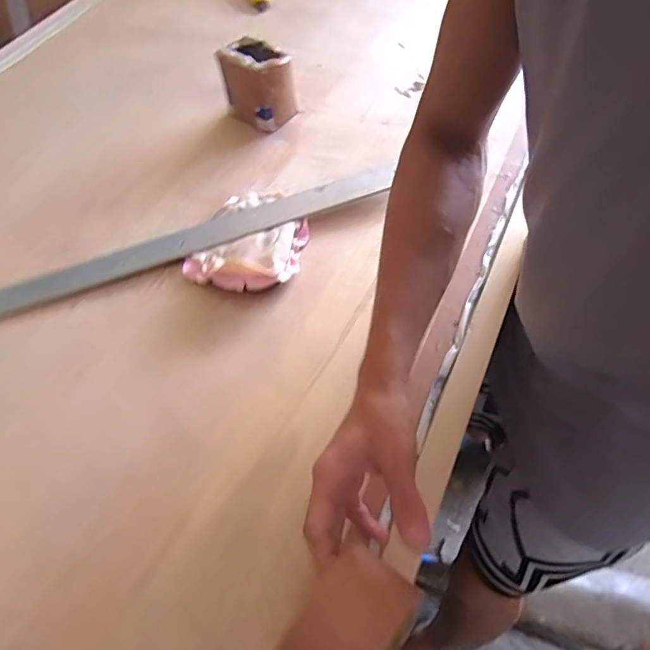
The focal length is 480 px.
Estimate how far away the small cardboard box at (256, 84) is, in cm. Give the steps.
Edges: (244, 36), (272, 132)
Real span ≈ 13.8 cm
Span in the image = √((272 − 244)² + (132 − 36)²) = 100 px
Distance = focal length × real span / span in the image = 480 × 13.8 / 100 = 66.2 cm
